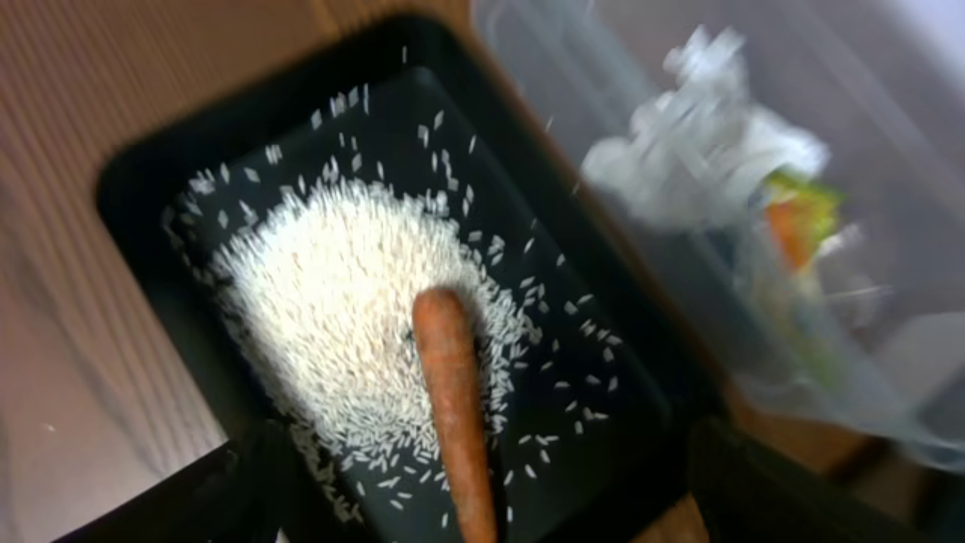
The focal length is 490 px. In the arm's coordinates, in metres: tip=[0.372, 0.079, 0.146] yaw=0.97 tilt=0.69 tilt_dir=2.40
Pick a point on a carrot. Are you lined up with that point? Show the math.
Carrot: at (441, 325)
Going straight down, the gripper lands at: (448, 411)
Gap right in the image ≈ -0.004 m
Gap up in the image ≈ 0.038 m
Image right, in the arm's axes = (cos(yaw), sin(yaw)) = (cos(0.97), sin(0.97)) = (0.565, 0.825)
Image up, in the arm's axes = (-sin(yaw), cos(yaw)) = (-0.825, 0.565)
Move = gap right * image right + gap up * image up = -0.004 * (0.565, 0.825) + 0.038 * (-0.825, 0.565) = (-0.034, 0.018) m
New position = tip + move = (0.372, 0.079) + (-0.034, 0.018) = (0.338, 0.097) m
Distance to move = sqrt((-0.034)^2 + 0.018^2) = 0.038 m
Lined up (within 0.02 m)? 0.038 >= 0.02, so no
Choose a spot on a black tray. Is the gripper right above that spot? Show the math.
Black tray: at (611, 481)
Going straight down, the gripper lands at: (448, 411)
Gap right in the image ≈ 0.084 m
Gap up in the image ≈ -0.034 m
Image right, in the arm's axes = (cos(yaw), sin(yaw)) = (cos(0.97), sin(0.97)) = (0.565, 0.825)
Image up, in the arm's axes = (-sin(yaw), cos(yaw)) = (-0.825, 0.565)
Move = gap right * image right + gap up * image up = 0.084 * (0.565, 0.825) + (-0.034) * (-0.825, 0.565) = (0.076, 0.050) m
New position = tip + move = (0.372, 0.079) + (0.076, 0.050) = (0.448, 0.129) m
Distance to move = sqrt(0.076^2 + 0.050^2) = 0.091 m
Lined up (within 0.02 m)? 0.091 >= 0.02, so no
